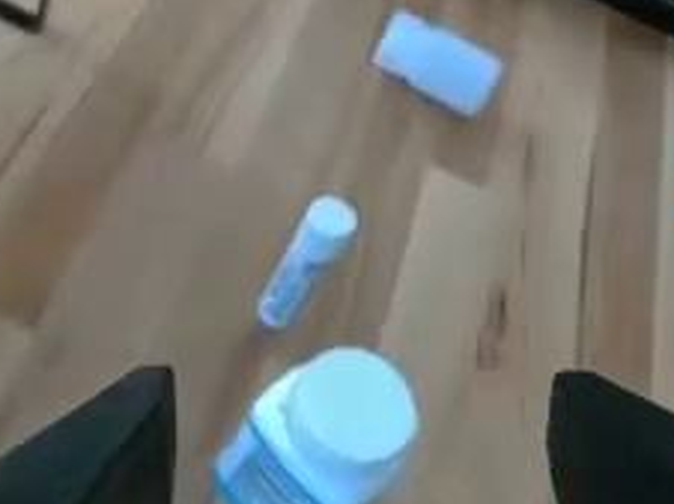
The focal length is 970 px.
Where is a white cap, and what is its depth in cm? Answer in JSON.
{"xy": [350, 401], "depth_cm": 30.6}
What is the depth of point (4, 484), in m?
0.075
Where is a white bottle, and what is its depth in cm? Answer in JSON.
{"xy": [308, 463], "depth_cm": 30.9}
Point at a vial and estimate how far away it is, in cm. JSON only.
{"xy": [329, 225], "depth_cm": 35.8}
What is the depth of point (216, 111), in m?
0.472
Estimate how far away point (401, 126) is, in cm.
50.9
